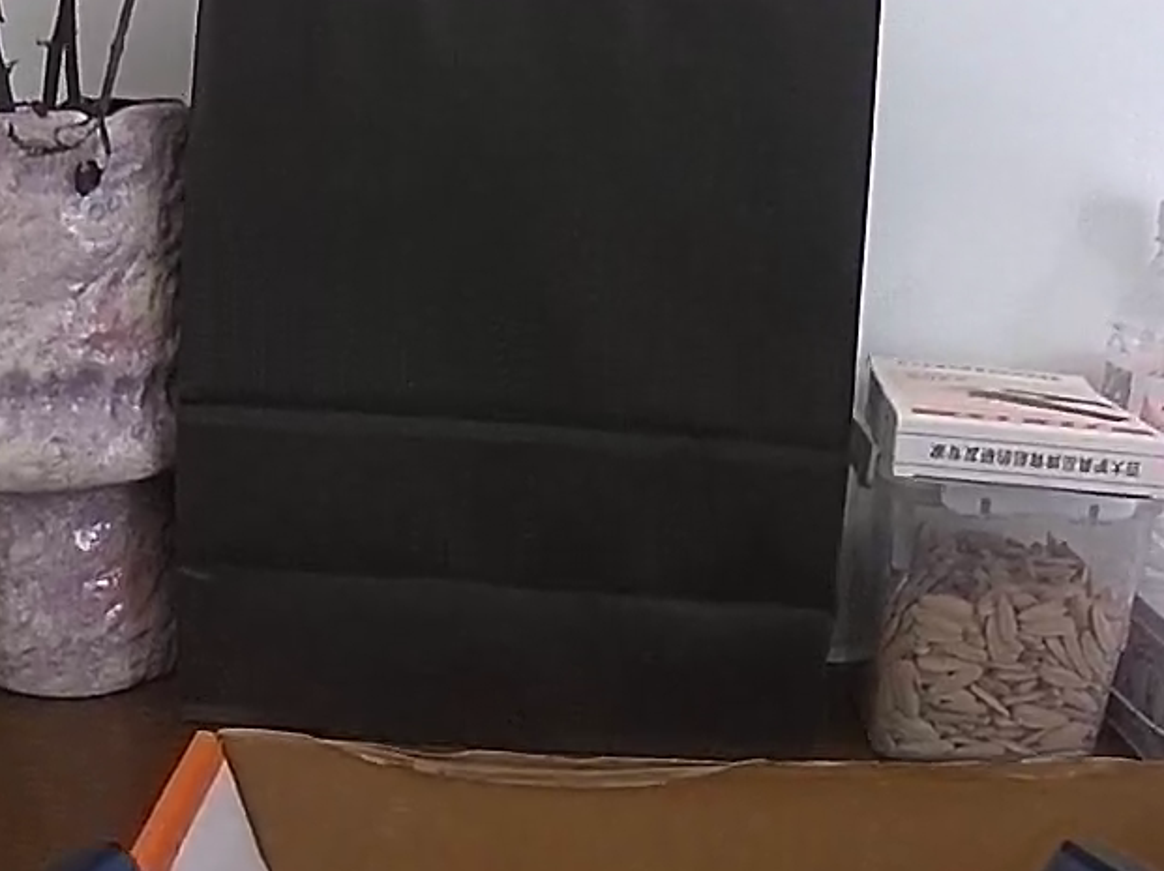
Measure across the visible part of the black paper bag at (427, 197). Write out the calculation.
Physical size ≈ 24.8 cm
Endpoints: (187, 181), (862, 226)
Apparent size = √((862 - 187)² + (226 - 181)²) = 676 px
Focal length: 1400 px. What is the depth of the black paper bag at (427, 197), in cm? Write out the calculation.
Depth = focal length × physical size / apparent size = 1400 × 24.8 / 676 = 51.4 cm
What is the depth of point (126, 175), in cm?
49.7
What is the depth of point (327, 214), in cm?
50.0
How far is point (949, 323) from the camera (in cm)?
61.1
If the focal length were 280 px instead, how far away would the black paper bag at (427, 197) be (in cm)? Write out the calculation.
Depth = focal length × physical size / apparent size = 280 × 24.8 / 676 = 10.3 cm
